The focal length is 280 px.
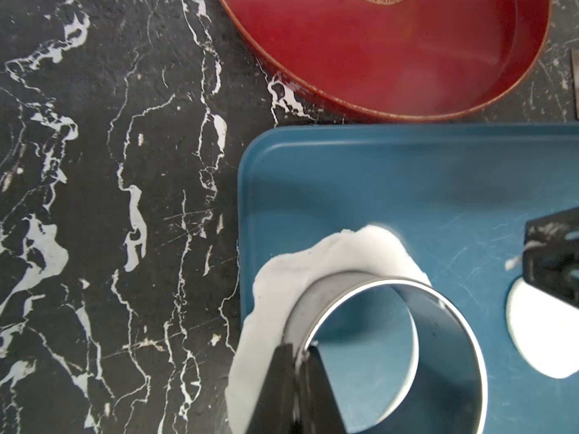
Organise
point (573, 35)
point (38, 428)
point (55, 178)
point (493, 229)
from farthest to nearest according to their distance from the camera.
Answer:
point (573, 35) → point (493, 229) → point (55, 178) → point (38, 428)

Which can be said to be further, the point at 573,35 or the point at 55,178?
the point at 573,35

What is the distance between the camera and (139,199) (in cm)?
18.9

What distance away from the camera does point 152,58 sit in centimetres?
20.6

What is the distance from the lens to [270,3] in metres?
0.222

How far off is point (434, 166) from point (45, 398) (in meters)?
0.287

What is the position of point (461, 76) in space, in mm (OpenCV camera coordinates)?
(149, -115, 230)

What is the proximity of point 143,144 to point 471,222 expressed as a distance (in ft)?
0.806

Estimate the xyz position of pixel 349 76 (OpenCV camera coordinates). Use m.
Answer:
(0.049, -0.107, 0.219)

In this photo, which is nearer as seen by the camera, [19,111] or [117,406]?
[117,406]

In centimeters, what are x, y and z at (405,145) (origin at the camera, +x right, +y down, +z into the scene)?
(9.0, -5.3, 21.0)

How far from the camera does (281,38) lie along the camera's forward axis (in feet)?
0.712

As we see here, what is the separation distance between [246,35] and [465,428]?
227 millimetres

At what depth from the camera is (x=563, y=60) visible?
0.823 ft

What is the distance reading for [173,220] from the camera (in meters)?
0.189

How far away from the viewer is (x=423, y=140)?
21.2cm

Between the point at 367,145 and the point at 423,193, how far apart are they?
54 millimetres

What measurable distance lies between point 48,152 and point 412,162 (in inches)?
10.06

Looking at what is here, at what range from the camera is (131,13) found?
0.690 feet

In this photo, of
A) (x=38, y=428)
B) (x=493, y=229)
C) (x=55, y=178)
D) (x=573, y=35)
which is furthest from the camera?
(x=573, y=35)

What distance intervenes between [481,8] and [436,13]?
0.050 metres

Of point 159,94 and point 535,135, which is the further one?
point 535,135

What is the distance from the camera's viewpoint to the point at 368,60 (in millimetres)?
223
